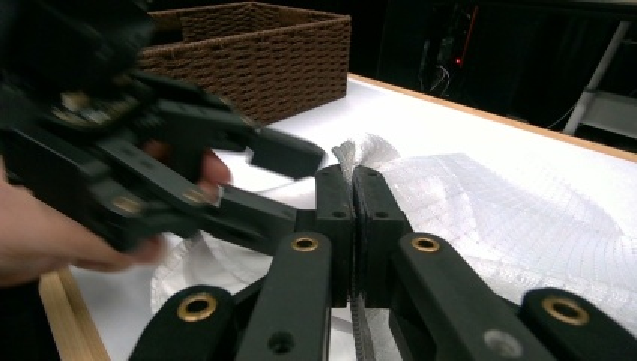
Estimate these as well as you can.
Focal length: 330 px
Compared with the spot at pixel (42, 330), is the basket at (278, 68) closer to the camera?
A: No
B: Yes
A
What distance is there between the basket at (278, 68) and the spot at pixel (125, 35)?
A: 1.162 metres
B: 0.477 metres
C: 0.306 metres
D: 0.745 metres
C
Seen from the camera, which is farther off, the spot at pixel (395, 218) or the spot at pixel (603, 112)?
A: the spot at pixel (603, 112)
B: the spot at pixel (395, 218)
A
